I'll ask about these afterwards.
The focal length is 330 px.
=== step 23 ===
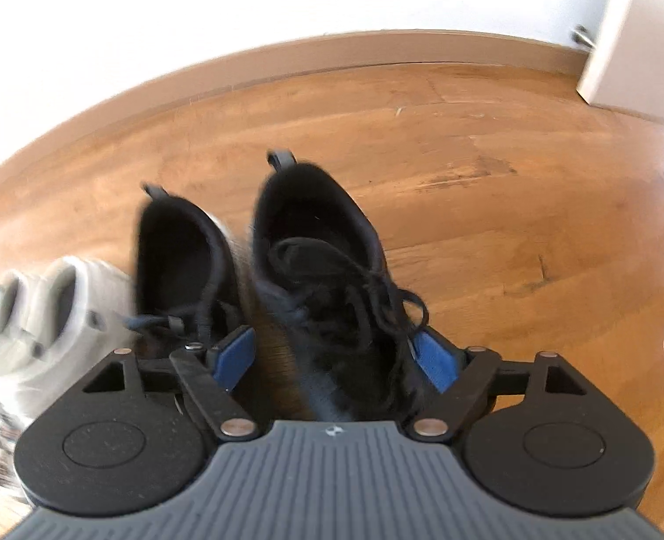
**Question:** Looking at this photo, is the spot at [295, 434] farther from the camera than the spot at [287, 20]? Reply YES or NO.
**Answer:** NO

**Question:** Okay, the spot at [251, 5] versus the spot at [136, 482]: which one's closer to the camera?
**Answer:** the spot at [136, 482]

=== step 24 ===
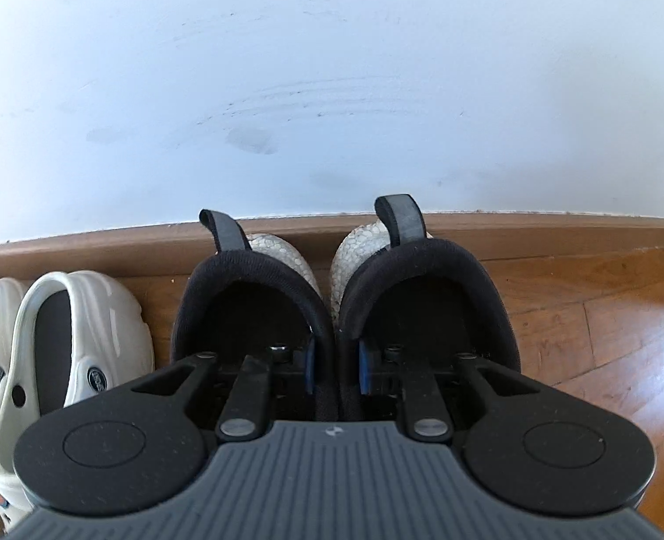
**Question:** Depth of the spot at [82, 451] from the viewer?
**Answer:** approx. 4.3 cm

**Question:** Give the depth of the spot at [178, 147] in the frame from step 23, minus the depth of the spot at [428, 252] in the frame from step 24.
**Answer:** 21.5 cm

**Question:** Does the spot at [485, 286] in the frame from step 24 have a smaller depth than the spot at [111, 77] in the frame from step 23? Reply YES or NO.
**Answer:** YES

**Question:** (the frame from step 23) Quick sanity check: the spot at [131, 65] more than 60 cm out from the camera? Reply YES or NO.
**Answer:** NO

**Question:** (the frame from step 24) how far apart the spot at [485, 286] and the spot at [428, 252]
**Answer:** approx. 3.0 cm

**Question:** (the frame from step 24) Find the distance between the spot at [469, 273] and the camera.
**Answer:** approx. 12.1 cm

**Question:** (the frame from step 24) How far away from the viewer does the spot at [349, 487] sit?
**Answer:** approx. 4.5 cm

